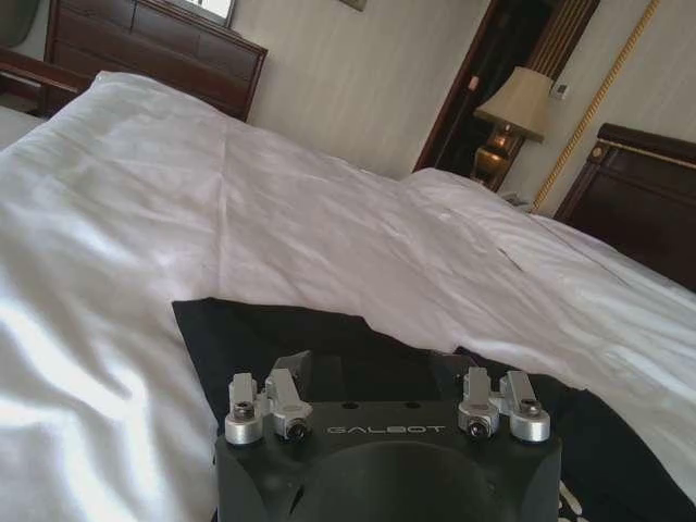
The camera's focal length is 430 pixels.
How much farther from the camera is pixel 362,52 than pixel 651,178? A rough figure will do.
1.4 m
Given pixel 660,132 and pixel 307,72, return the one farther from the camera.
pixel 307,72
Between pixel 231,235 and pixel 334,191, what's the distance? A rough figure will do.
0.5 m
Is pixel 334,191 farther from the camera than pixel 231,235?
yes
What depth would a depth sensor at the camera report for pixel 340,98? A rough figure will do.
3.4 m
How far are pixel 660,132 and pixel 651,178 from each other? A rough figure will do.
0.2 m
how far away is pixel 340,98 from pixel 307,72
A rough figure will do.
0.3 m
